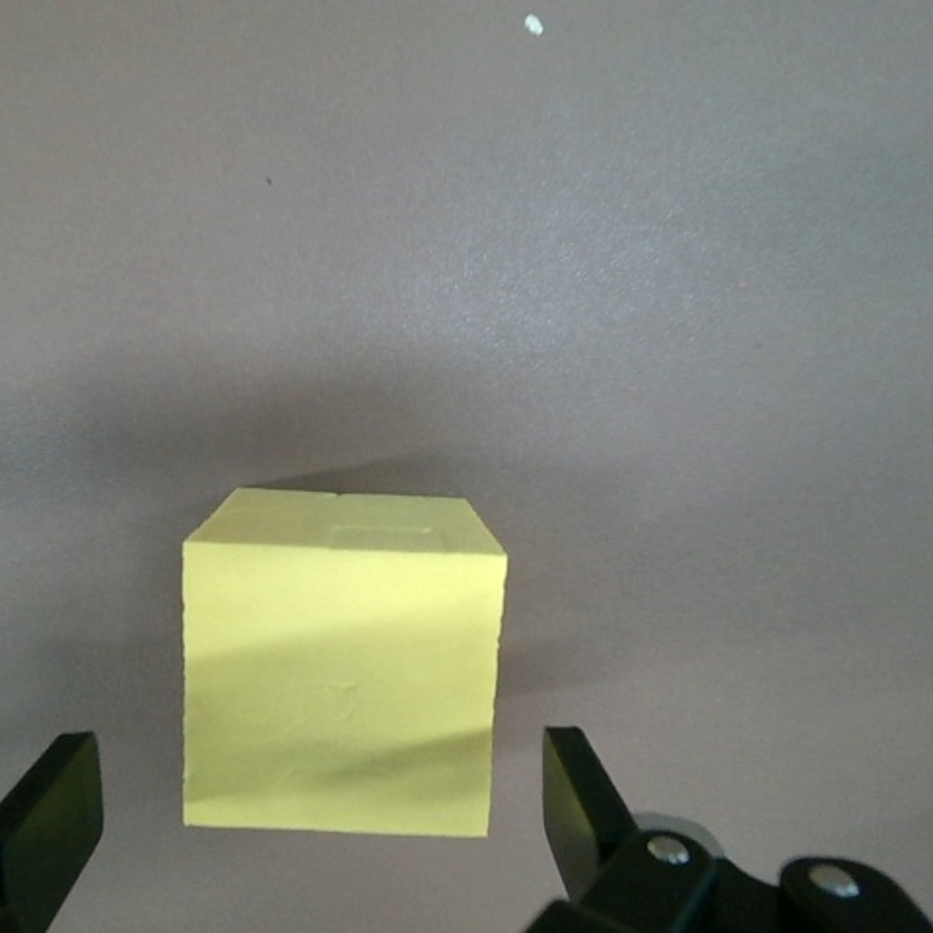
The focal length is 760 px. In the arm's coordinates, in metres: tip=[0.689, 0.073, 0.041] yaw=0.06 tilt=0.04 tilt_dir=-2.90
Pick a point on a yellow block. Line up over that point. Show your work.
Yellow block: pixel (343, 613)
Going straight down, the gripper lands at: (322, 743)
Offset right in the image ≈ 0.006 m
Offset up in the image ≈ 0.035 m
Image right, in the arm's axes = (cos(yaw), sin(yaw)) = (cos(0.06), sin(0.06)) = (0.998, 0.060)
Image up, in the arm's axes = (-sin(yaw), cos(yaw)) = (-0.060, 0.998)
Move = offset right × image right + offset up × image up = 0.006 × (0.998, 0.060) + 0.035 × (-0.060, 0.998) = (0.004, 0.035) m
Goal = tip + move = (0.689, 0.073) + (0.004, 0.035) = (0.693, 0.108) m
Distance to move = √(0.004² + 0.035²) = 0.035 m
Lined up already (within 0.02 m)? 0.035 ≥ 0.02, so no
